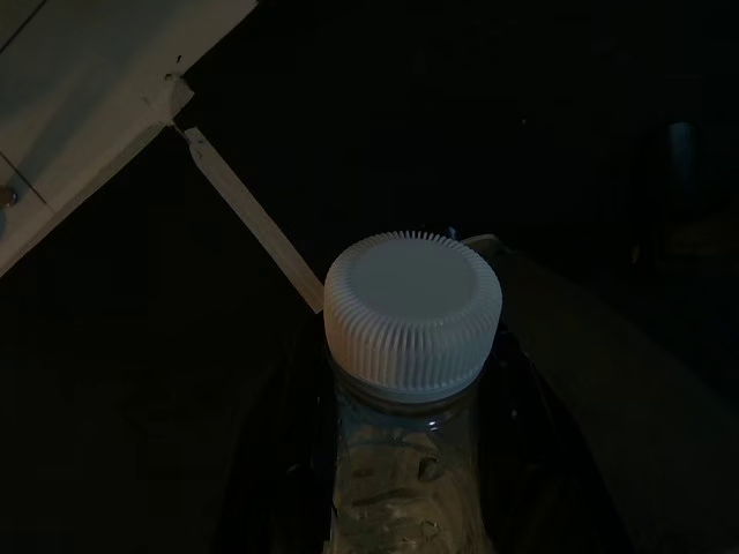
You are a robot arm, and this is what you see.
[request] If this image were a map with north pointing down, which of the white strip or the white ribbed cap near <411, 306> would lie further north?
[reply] the white ribbed cap
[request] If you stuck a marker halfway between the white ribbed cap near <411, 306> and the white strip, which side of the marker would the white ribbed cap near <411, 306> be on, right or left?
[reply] right
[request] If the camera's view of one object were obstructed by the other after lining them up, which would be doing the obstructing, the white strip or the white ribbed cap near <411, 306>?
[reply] the white ribbed cap
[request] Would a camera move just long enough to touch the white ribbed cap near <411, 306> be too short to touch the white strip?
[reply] yes
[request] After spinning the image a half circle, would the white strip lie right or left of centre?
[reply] right
